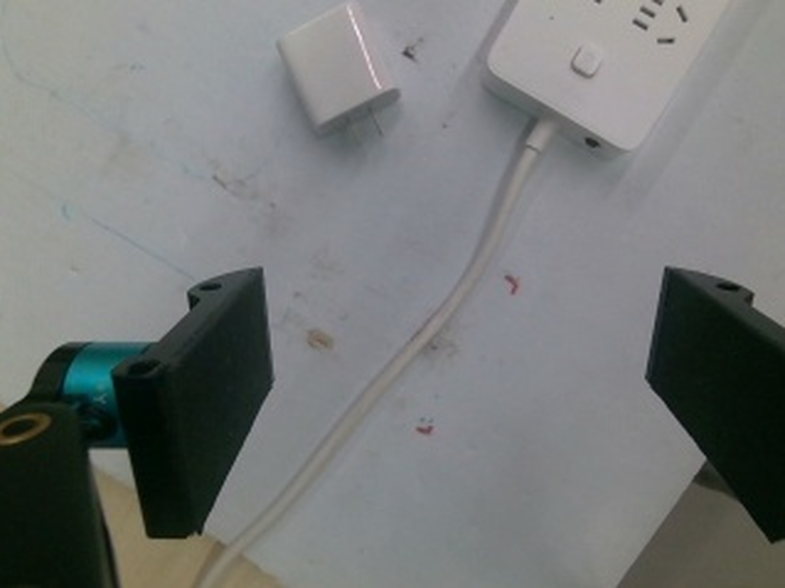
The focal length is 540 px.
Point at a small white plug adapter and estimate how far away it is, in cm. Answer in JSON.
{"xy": [330, 55], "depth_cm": 25.7}
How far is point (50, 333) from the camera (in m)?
0.314
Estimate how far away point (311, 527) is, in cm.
31.8
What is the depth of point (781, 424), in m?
0.076
